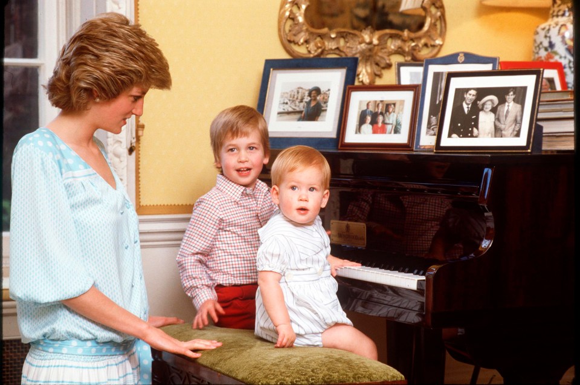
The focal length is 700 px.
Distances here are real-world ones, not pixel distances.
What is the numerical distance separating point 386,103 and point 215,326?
118cm

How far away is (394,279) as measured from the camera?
2.38m

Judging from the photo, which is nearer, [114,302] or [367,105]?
[114,302]

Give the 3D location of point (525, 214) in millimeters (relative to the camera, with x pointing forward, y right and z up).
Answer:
(2420, 818, -78)

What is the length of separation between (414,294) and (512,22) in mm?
2096

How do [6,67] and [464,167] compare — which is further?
[6,67]

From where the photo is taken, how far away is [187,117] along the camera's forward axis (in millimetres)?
3256

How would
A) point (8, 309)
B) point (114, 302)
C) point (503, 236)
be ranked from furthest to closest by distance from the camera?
1. point (8, 309)
2. point (503, 236)
3. point (114, 302)

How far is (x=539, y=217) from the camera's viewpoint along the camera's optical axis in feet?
8.03

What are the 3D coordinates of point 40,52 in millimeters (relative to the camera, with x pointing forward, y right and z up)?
(3080, -1100, 619)

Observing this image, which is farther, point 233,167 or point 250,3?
point 250,3

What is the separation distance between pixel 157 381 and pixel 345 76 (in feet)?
5.01

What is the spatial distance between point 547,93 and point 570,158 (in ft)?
1.41

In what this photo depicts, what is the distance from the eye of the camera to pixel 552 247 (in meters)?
2.47

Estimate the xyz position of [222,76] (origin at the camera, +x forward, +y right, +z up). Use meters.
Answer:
(3.32, -0.32, 0.55)

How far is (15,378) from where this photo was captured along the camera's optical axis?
301 cm

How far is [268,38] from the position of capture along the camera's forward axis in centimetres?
339

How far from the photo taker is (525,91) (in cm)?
255

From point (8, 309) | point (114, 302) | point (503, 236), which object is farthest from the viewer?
point (8, 309)

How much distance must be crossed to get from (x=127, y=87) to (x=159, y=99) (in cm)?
147

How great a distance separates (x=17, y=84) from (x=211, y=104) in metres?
0.86

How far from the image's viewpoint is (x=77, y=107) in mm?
1731

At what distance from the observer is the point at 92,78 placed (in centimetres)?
168
